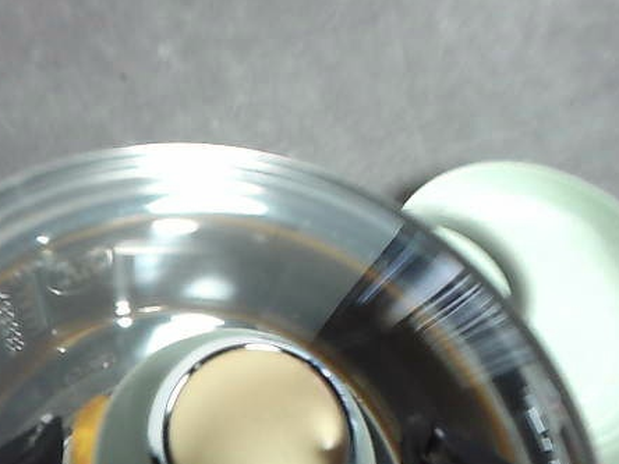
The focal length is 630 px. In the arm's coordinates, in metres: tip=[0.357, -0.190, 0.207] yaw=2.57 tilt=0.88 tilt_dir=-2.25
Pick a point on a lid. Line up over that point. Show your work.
Lid: at (16, 312)
Where the gripper would land: (233, 438)
Offset right in the picture ≈ -0.070 m
Offset up in the picture ≈ 0.069 m
Picture right, in the arm's axes = (cos(yaw), sin(yaw)) = (cos(2.57), sin(2.57)) = (-0.841, 0.541)
Picture up, in the arm's axes = (-sin(yaw), cos(yaw)) = (-0.541, -0.841)
Move = offset right × picture right + offset up × picture up = -0.070 × (-0.841, 0.541) + 0.069 × (-0.541, -0.841) = (0.022, -0.096) m
Target = tip + move = (0.357, -0.190) + (0.022, -0.096) = (0.379, -0.286) m
Distance to move = √(0.022² + (-0.096)²) = 0.098 m
Lined up already (within 0.02 m)? 0.098 ≥ 0.02, so no
